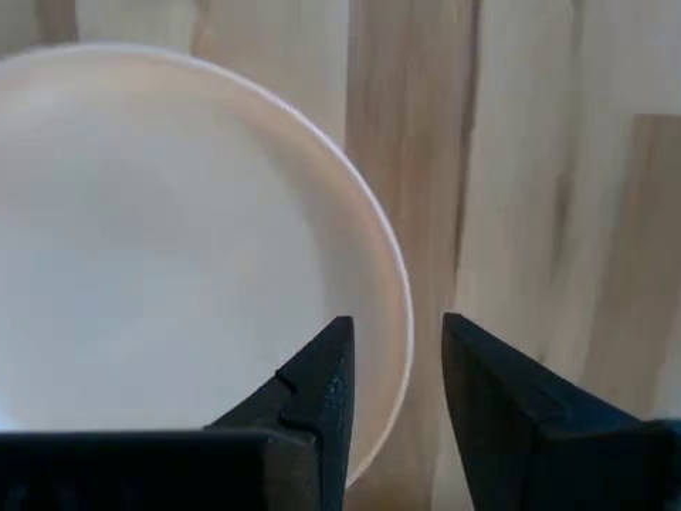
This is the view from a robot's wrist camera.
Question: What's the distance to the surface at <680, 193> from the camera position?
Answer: 163 millimeters

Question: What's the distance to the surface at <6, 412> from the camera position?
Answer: 189 millimeters

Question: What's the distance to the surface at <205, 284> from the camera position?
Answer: 177 millimeters

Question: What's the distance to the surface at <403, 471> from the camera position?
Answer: 199 millimeters

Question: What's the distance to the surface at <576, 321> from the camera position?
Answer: 178 millimeters

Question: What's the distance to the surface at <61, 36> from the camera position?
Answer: 154 millimeters

